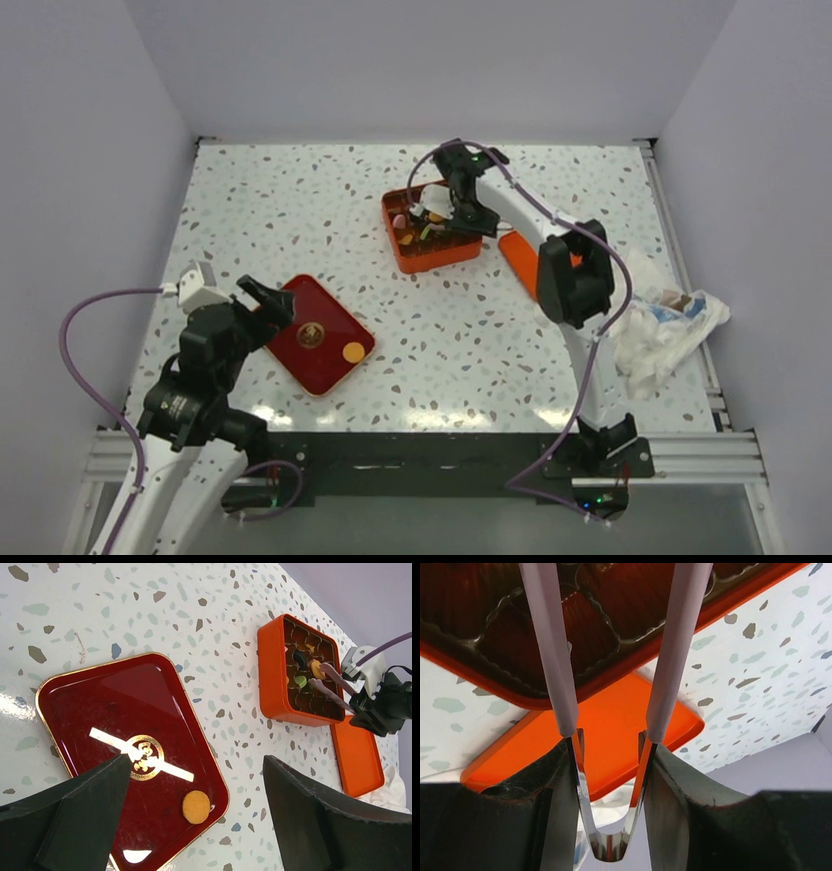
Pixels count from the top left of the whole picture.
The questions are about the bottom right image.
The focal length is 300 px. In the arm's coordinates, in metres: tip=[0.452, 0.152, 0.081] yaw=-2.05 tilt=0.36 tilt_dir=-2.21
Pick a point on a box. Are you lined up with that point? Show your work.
Box: pixel (465, 639)
Going straight down, the gripper lands at: (576, 647)
Offset right in the picture: about -0.045 m
Offset up in the picture: about 0.063 m
Picture right, in the arm's axes = (cos(yaw), sin(yaw)) = (cos(-2.05), sin(-2.05)) = (-0.461, -0.887)
Picture up, in the arm's axes = (-sin(yaw), cos(yaw)) = (0.887, -0.461)
Move = offset right * picture right + offset up * picture up = -0.045 * (-0.461, -0.887) + 0.063 * (0.887, -0.461) = (0.077, 0.011) m
Goal = tip + move = (0.452, 0.152) + (0.077, 0.011) = (0.529, 0.163) m
Length of the move = sqrt(0.077^2 + 0.011^2) = 0.078 m
Lined up (within 0.02 m)? 0.078 >= 0.02, so no
